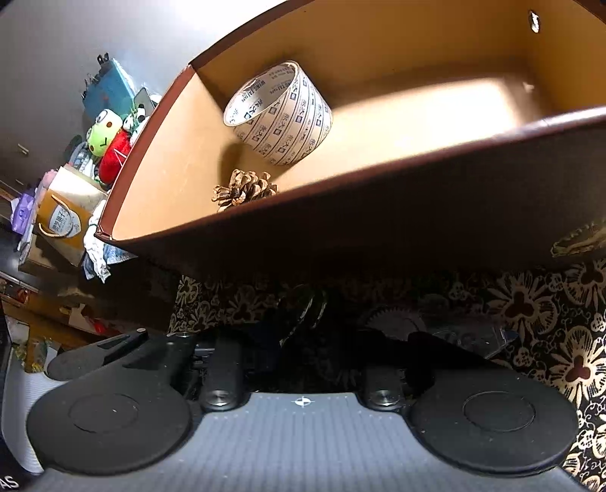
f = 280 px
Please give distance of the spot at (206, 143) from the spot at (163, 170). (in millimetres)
61
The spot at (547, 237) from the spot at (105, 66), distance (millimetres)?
905
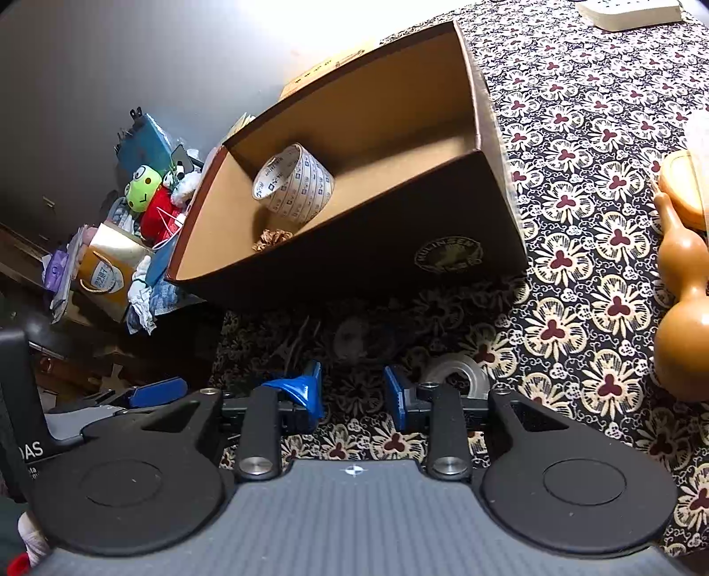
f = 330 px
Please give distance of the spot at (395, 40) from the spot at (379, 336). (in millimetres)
260
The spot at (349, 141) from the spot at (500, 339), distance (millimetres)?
277
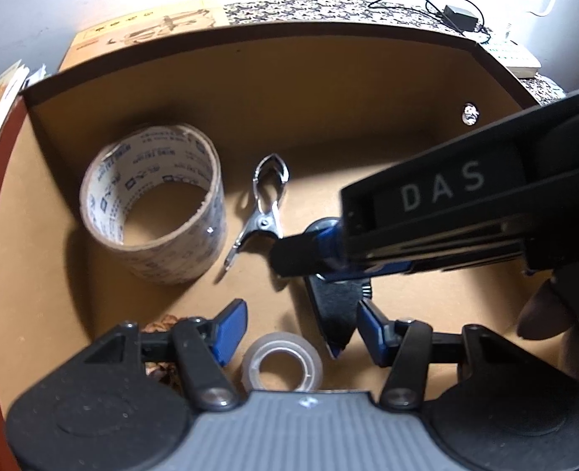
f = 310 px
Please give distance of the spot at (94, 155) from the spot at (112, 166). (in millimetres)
25
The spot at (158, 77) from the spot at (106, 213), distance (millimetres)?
85
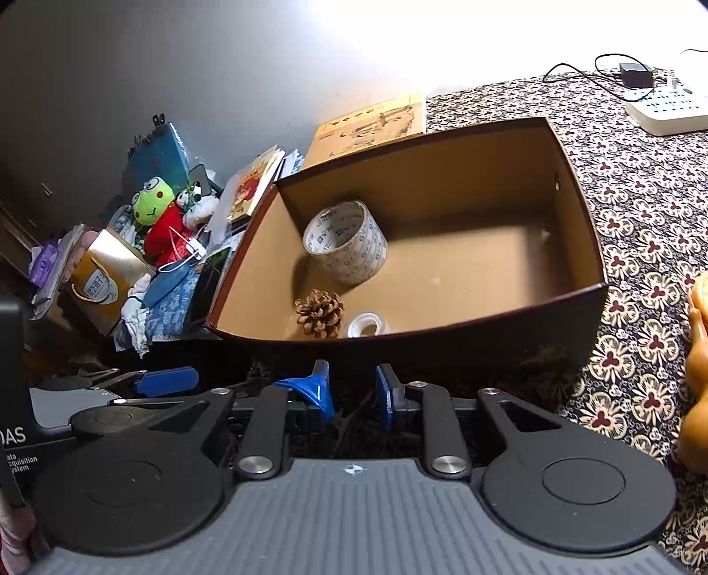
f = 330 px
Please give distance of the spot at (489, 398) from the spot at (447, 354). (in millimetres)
116
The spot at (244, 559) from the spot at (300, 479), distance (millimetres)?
21
